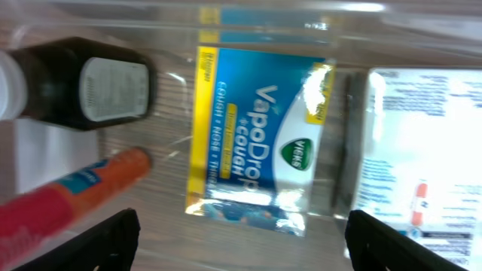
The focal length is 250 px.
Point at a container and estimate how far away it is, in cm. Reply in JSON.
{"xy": [79, 81], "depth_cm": 13.4}
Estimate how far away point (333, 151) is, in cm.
17.6
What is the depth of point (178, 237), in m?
0.214
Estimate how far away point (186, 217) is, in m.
0.209
